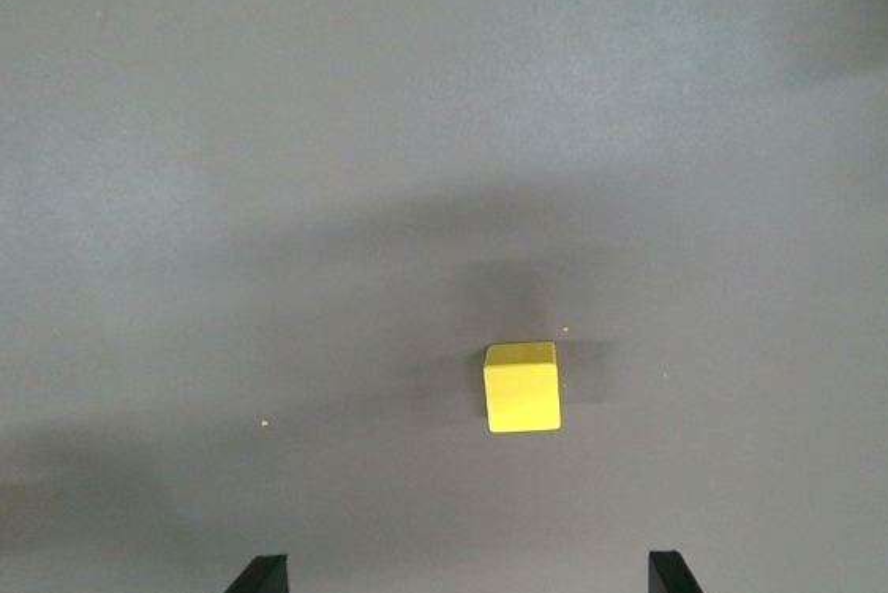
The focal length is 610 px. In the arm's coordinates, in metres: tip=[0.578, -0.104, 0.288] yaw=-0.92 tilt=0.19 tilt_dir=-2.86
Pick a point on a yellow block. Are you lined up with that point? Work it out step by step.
Yellow block: at (522, 370)
Spot straight below the gripper: (518, 303)
Gap right in the image ≈ 0.004 m
Gap up in the image ≈ -0.036 m
Image right, in the arm's axes = (cos(yaw), sin(yaw)) = (cos(-0.92), sin(-0.92)) = (0.606, -0.796)
Image up, in the arm's axes = (-sin(yaw), cos(yaw)) = (0.796, 0.606)
Move = gap right × image right + gap up × image up = 0.004 × (0.606, -0.796) + (-0.036) × (0.796, 0.606) = (-0.026, -0.025) m
Target = tip + move = (0.578, -0.104) + (-0.026, -0.025) = (0.552, -0.129) m
Length of the move = √((-0.026)² + (-0.025)²) = 0.036 m
Lined up (within 0.02 m)? 0.036 ≥ 0.02, so no
